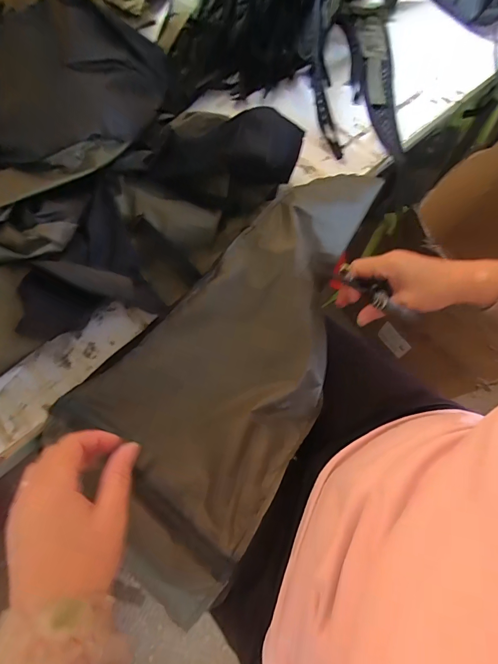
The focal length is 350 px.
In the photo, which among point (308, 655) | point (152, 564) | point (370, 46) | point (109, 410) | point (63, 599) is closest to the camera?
point (63, 599)

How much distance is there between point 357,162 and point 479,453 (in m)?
0.428

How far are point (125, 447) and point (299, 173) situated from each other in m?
0.416

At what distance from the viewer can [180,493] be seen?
0.341 metres

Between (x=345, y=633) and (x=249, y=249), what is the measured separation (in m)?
0.341

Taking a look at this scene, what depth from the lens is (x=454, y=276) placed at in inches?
14.10

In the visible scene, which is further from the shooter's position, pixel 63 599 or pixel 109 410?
pixel 109 410

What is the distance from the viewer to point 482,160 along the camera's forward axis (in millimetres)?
874

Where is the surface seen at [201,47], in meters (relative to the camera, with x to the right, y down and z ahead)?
(-0.072, -0.425, 0.517)

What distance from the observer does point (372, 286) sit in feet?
1.329

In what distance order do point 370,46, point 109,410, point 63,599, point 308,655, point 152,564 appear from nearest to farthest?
point 63,599
point 308,655
point 152,564
point 109,410
point 370,46

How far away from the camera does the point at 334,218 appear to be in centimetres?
43.3

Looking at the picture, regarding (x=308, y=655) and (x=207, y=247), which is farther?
(x=207, y=247)

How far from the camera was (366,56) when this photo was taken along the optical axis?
586mm

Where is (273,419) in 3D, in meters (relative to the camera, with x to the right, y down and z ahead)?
(0.027, 0.097, 0.382)

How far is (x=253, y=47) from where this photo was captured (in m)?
0.518

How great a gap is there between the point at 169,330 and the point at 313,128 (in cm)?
37.3

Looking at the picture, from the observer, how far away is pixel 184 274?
390mm

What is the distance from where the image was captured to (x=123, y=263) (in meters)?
0.389

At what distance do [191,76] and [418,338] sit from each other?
676 mm

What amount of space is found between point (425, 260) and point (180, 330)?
10.93 inches

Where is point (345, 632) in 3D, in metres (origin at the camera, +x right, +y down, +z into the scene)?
(0.061, 0.190, 0.219)
